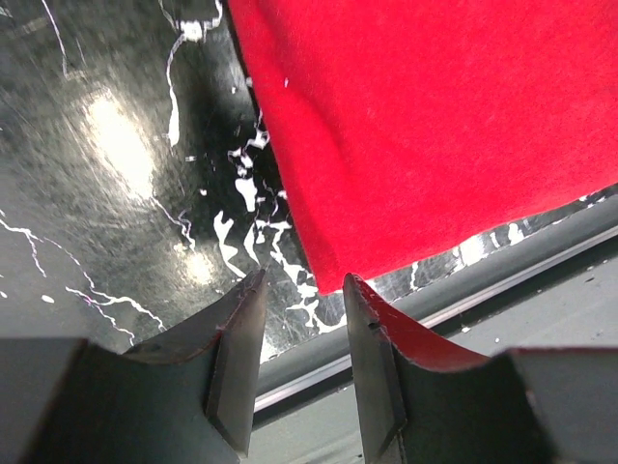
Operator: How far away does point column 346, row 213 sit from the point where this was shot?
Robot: 154 mm
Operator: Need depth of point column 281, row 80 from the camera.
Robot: 129 mm
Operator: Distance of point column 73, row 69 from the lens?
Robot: 122 mm
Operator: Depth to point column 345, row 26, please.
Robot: 119 mm
